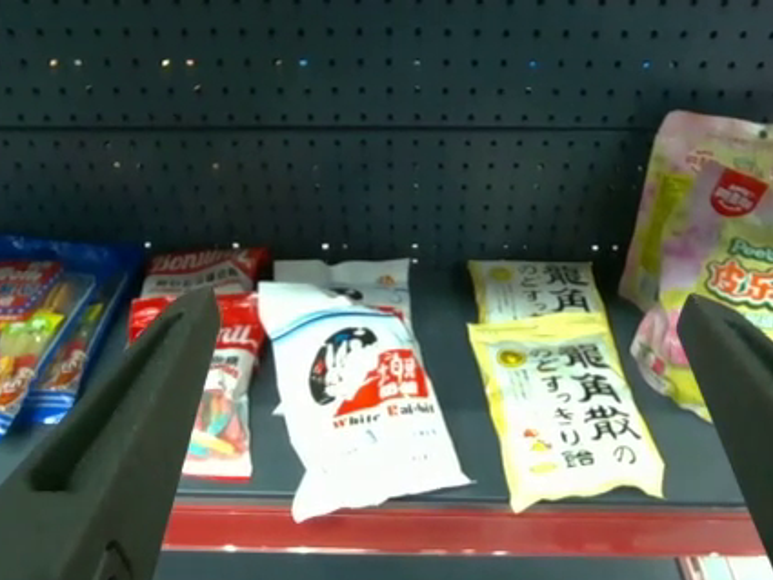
Input: The candy bags less wide than 0.05 m? True or false?
Output: False.
Input: Depth reading at the candy bags?
Output: 0.457 m.
